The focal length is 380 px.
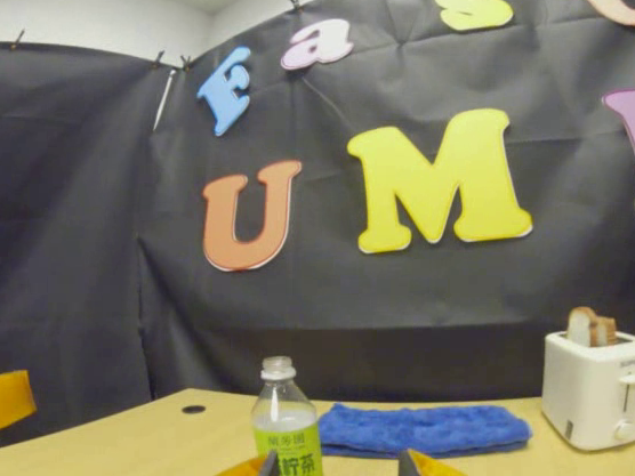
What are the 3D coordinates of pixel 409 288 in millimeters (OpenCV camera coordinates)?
(184, 112, 709)

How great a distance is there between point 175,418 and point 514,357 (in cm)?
70.3

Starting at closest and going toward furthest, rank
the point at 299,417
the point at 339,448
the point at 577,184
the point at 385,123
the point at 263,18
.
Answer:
1. the point at 299,417
2. the point at 339,448
3. the point at 577,184
4. the point at 385,123
5. the point at 263,18

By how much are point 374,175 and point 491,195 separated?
0.868 ft

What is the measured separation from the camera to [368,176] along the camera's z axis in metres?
0.81

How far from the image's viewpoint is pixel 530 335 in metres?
0.57

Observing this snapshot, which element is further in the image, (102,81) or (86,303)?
(102,81)

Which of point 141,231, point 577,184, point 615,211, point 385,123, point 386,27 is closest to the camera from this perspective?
point 615,211

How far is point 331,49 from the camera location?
981 mm

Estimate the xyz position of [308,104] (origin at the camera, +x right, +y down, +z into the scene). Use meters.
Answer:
(-0.029, -0.422, 0.958)

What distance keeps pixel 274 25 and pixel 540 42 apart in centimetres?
92.4

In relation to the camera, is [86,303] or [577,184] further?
[86,303]

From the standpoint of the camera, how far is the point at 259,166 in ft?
3.25

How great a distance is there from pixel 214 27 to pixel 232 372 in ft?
5.77

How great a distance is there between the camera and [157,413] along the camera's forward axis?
2.209 ft

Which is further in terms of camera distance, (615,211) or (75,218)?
(75,218)

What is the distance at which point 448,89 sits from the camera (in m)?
0.77

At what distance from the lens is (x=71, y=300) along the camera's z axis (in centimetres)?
87.8

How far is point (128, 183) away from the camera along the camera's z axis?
44.58 inches

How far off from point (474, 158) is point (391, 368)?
20.66 inches

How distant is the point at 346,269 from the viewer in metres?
0.78

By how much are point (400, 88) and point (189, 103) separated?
2.675 feet

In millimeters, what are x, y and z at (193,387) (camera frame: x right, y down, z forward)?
(-370, 477, 940)
